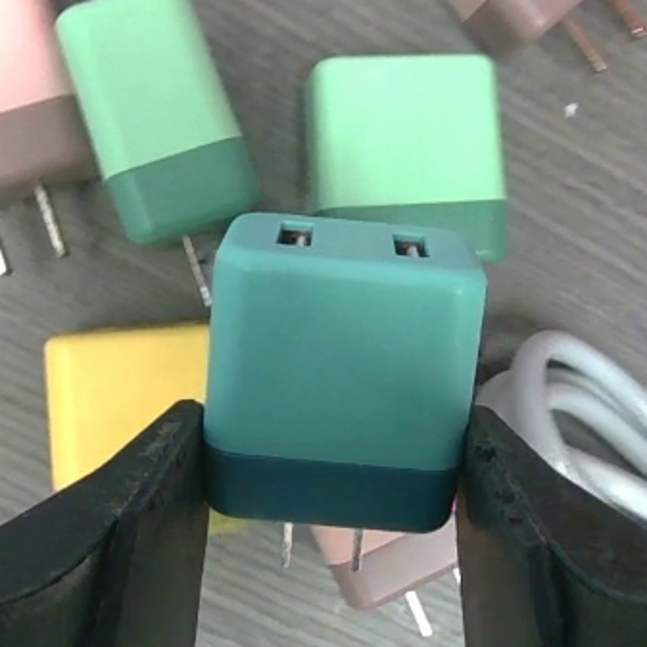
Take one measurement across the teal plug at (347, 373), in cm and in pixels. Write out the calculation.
True size ≈ 3.8 cm
Edges: (210, 361), (472, 385)
Size in the image = √((472 − 210)² + (385 − 361)²) = 263 px
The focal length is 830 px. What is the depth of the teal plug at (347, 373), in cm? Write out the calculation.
Distance from the camera = focal length × true size / size in the image = 830 × 3.8 / 263 = 12.0 cm
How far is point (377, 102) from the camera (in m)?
0.172
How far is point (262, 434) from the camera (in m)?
0.124
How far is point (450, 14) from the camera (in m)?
0.200
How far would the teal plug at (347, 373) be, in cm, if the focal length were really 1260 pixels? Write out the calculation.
Distance from the camera = focal length × true size / size in the image = 1260 × 3.8 / 263 = 18.2 cm
